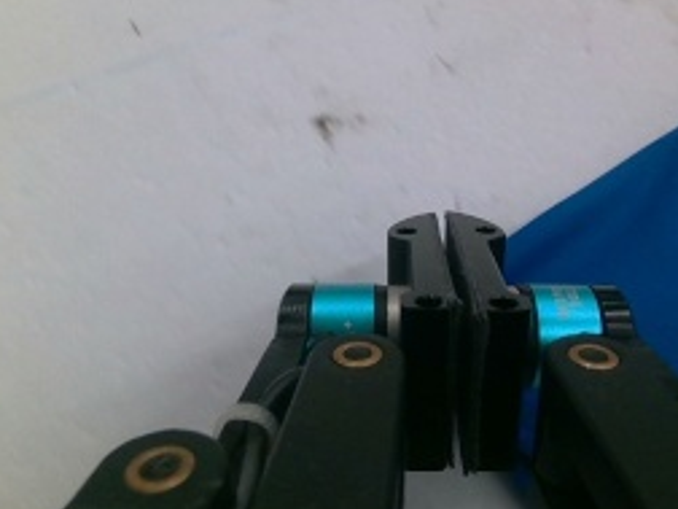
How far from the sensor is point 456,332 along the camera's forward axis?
0.083 metres

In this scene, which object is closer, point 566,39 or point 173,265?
point 173,265

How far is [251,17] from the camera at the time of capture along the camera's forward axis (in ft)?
0.541

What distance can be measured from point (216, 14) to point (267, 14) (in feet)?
0.045

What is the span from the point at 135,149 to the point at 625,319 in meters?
0.111

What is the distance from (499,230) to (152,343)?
0.227 feet

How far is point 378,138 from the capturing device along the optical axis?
0.479 feet

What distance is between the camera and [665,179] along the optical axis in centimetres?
14.3

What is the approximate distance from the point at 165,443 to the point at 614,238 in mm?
110

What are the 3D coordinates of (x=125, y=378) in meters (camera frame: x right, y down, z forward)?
(-0.040, 0.023, 0.113)

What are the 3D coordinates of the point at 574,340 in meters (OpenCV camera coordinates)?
(0.031, 0.011, 0.074)

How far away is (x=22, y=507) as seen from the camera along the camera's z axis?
101 millimetres

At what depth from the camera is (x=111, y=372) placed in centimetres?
11.3

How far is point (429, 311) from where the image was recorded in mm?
80

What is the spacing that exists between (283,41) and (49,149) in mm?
65

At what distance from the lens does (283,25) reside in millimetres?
164

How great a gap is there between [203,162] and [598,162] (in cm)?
9.9

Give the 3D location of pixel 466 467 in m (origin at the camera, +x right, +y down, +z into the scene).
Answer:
(0.019, 0.031, 0.084)

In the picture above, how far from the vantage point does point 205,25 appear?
0.162m

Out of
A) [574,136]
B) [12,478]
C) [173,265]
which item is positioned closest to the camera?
[12,478]

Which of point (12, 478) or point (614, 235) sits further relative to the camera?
point (614, 235)

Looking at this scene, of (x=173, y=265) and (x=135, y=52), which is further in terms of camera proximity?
(x=135, y=52)

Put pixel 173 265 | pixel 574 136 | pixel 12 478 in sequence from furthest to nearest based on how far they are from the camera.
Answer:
pixel 574 136
pixel 173 265
pixel 12 478
